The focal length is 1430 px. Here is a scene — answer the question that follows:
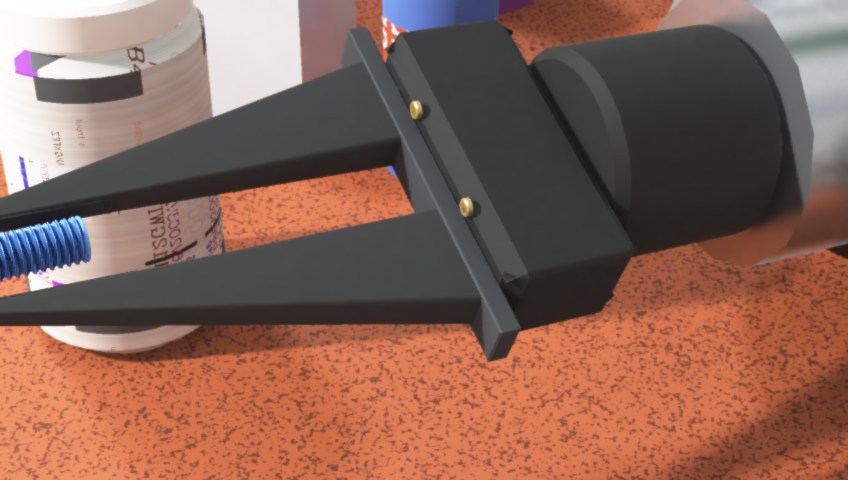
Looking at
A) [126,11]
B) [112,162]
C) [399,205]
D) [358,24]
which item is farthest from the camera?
[358,24]

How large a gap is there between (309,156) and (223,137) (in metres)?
0.023

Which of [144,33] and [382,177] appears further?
[382,177]

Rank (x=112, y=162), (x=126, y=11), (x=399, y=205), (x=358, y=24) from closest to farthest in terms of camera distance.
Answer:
1. (x=112, y=162)
2. (x=126, y=11)
3. (x=399, y=205)
4. (x=358, y=24)

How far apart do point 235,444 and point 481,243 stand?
0.398ft

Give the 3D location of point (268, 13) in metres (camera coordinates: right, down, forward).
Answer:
(-0.061, -0.089, 0.558)

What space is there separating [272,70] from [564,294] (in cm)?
24.2

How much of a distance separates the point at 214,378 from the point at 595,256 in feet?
0.518

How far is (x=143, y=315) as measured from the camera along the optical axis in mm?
335

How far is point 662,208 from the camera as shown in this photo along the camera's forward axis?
380 mm

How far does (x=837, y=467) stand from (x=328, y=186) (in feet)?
0.748

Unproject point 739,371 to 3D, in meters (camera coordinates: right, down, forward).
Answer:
(0.103, 0.043, 0.467)

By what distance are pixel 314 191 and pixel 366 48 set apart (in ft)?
0.549

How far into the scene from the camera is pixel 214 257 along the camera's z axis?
1.133 ft

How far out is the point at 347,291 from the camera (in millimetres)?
347

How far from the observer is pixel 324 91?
1.264ft

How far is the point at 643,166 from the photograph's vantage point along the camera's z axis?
1.221ft

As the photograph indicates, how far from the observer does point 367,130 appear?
38.0 centimetres

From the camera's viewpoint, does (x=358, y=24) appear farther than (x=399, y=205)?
Yes

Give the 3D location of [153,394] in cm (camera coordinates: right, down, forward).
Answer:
(-8.7, 4.9, 45.7)

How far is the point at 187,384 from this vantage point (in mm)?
461

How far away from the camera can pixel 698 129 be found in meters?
0.379

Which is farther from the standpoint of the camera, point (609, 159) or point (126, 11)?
point (126, 11)
